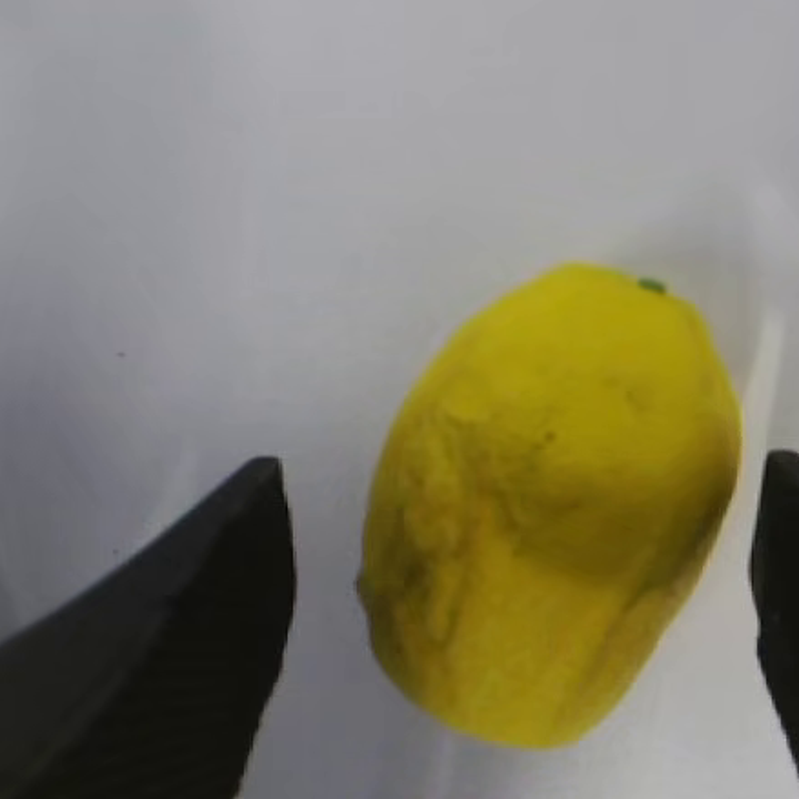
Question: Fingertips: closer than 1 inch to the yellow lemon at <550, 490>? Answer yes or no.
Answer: yes

